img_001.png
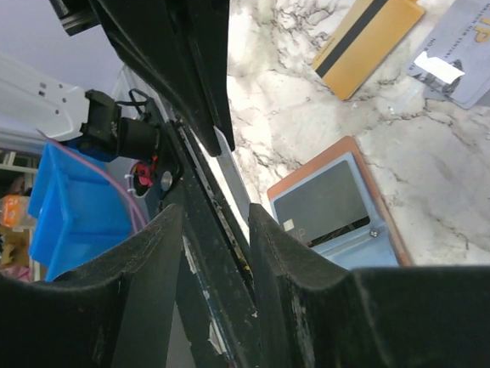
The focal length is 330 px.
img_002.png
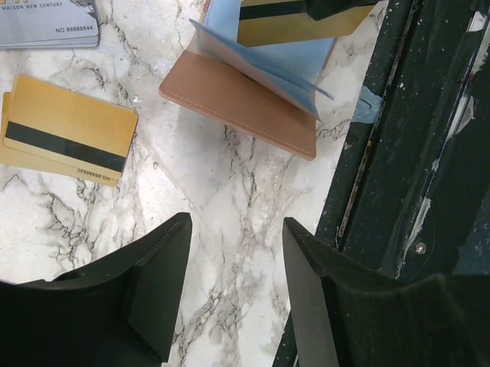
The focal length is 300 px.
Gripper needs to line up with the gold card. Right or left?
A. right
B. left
B
